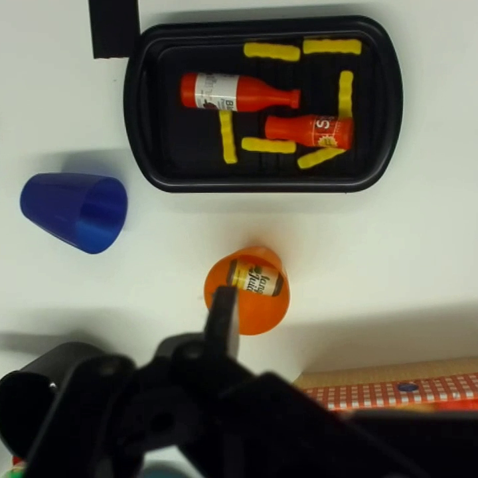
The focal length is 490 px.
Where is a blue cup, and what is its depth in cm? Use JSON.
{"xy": [76, 209], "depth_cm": 44.4}
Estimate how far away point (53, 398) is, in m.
0.55
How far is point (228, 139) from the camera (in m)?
0.47
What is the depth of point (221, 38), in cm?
44.7
